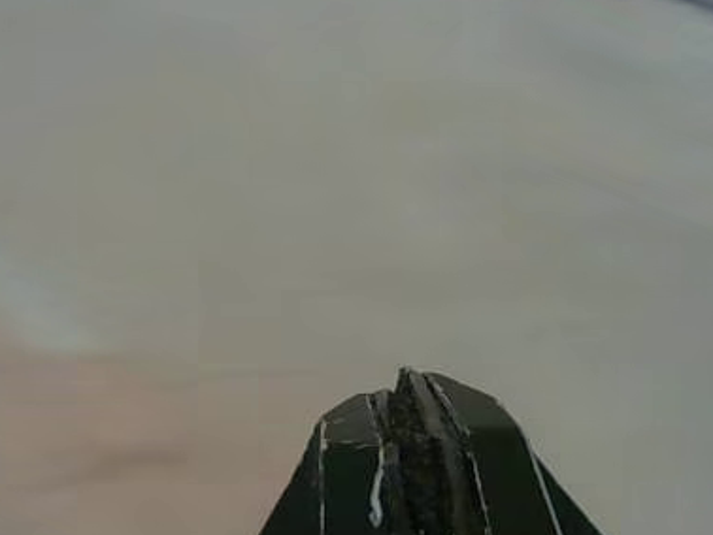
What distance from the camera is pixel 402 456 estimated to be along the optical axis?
0.255 feet

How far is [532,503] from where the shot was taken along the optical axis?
68 millimetres

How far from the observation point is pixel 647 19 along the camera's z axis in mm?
227

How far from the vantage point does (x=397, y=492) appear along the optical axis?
0.072 m

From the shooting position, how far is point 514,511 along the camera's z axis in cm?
6.7

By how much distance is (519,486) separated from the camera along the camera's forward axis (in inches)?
2.75
